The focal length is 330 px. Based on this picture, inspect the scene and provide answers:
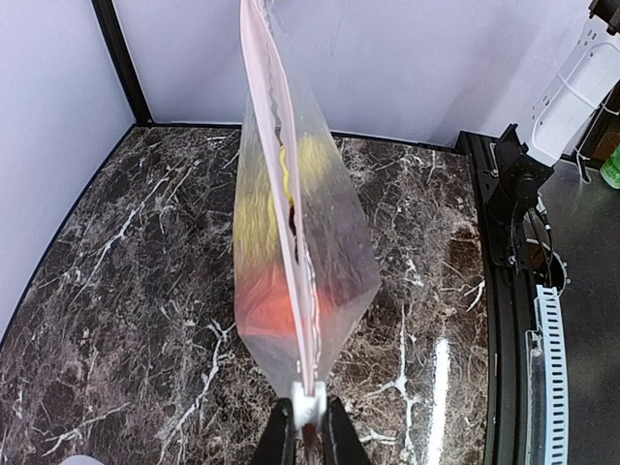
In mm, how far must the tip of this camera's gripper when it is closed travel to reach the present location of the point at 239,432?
289

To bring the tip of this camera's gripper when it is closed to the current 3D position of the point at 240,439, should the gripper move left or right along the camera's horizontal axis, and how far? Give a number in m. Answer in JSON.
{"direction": "left", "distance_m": 0.070}

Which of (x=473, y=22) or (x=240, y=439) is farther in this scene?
(x=473, y=22)

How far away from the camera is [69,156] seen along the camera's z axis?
52.2 cm

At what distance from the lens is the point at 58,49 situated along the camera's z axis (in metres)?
0.428

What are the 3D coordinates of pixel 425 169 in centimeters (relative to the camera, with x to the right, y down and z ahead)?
(21.3, -11.2, 54.0)

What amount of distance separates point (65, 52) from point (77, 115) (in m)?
0.130

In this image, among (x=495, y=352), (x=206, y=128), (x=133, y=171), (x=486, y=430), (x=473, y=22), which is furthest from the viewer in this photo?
(x=206, y=128)

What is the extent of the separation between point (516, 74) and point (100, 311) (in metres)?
0.795

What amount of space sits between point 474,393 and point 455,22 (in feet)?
1.817

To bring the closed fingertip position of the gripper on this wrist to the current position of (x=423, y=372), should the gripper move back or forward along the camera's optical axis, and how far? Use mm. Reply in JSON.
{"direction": "forward", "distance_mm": 255}

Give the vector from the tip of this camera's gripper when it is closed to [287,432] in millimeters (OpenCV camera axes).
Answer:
(-6, -5, -20)

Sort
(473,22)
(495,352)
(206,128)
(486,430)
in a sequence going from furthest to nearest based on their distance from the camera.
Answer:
(206,128), (473,22), (495,352), (486,430)

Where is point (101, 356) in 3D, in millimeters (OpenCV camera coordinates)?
(-268, 164, 368)

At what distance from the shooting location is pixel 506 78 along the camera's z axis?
487 mm

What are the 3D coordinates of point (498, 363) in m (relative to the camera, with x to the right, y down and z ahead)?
(0.246, 0.162, 0.345)

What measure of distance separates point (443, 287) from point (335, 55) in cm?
43.2

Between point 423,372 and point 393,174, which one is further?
point 393,174

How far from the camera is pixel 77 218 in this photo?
0.513 m

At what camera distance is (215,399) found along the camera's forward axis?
34.1 centimetres

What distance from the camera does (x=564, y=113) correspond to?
0.922 feet

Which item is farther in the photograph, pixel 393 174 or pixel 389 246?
pixel 393 174

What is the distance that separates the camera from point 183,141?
61.3cm

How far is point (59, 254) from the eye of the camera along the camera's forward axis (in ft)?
1.536

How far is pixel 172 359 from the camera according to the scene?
0.369 metres

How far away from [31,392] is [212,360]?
11.62 inches

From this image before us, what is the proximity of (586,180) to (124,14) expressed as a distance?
1.016 m
